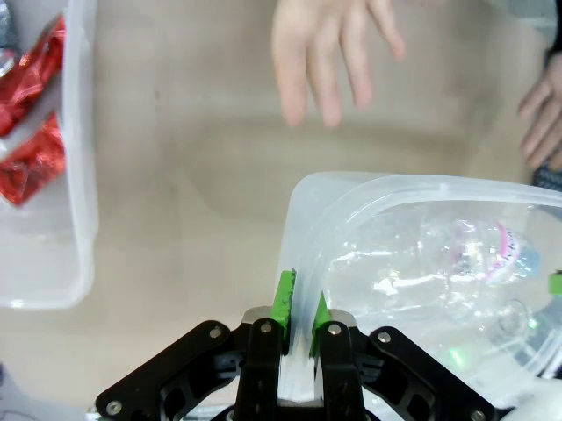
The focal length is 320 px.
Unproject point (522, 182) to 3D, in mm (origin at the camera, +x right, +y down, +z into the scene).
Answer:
(389, -52, 407)

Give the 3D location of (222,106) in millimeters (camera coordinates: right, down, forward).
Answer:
(-54, -102, 283)

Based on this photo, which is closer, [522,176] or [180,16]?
[180,16]

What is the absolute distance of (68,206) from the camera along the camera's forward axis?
27.7 centimetres

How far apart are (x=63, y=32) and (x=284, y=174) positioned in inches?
9.75

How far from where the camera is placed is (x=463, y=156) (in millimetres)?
362

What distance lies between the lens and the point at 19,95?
7.23 inches

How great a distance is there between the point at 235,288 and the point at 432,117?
30.4 cm

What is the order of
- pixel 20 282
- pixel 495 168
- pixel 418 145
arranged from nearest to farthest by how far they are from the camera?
1. pixel 20 282
2. pixel 418 145
3. pixel 495 168

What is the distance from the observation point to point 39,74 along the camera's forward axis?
19.0 cm

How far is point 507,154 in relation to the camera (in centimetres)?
38.1

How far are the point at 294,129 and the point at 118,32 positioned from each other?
7.84 inches

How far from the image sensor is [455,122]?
0.344m

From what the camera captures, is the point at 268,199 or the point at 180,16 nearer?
the point at 180,16

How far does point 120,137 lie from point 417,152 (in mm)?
320

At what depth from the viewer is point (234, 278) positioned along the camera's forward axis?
347mm

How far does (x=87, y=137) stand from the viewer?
0.855ft

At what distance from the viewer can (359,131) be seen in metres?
0.321

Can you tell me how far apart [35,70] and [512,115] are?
0.568 meters

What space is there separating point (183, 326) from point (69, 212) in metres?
0.187

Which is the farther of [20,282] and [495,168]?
[495,168]

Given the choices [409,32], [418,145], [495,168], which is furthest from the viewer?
[495,168]

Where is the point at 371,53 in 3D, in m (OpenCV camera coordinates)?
(0.095, -0.169, 0.294)
